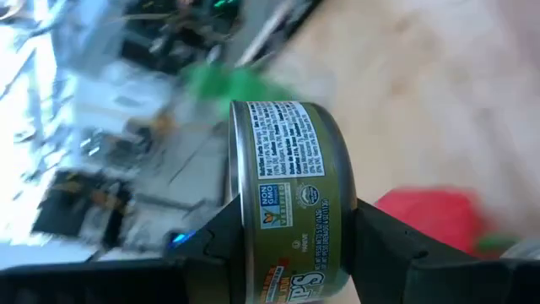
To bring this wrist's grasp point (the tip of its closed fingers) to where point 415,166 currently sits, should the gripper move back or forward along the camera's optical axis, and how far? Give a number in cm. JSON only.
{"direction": "forward", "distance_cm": 16.0}

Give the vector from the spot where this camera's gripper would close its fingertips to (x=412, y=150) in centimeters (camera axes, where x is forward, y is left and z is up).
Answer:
(16.9, -13.3, 2.3)

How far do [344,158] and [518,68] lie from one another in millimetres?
232

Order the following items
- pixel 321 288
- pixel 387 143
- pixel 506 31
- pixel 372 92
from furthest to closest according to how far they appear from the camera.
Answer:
pixel 372 92 > pixel 387 143 > pixel 506 31 > pixel 321 288

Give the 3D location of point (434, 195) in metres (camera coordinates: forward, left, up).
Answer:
(0.192, -0.115, -0.029)

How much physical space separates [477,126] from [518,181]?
56mm

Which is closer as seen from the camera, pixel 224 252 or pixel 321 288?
pixel 224 252

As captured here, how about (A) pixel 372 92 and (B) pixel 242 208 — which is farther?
(A) pixel 372 92

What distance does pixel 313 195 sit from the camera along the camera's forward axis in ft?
0.27

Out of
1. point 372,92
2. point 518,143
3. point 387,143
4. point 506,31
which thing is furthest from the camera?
point 372,92

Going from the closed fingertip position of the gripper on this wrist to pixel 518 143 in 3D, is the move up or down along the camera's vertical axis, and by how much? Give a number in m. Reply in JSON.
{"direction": "up", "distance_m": 0.028}

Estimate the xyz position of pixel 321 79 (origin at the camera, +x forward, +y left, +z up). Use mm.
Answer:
(453, -82, 125)

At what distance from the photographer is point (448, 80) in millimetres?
269

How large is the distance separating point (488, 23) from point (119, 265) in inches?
13.45

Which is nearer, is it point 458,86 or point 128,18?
point 458,86

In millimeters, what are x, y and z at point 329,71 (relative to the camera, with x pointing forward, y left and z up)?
(454, -95, 139)

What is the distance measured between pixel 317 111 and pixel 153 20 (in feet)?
10.55

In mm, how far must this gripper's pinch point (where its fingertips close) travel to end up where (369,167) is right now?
234

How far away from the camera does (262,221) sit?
0.260 ft

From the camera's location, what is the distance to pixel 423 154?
267 millimetres

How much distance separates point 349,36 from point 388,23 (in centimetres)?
7.6

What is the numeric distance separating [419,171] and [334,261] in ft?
0.72

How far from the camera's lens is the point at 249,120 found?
0.305 ft

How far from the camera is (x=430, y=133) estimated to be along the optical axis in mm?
268

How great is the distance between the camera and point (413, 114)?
29.1 cm

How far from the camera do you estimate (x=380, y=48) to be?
0.37 metres

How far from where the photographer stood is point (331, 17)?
0.51m
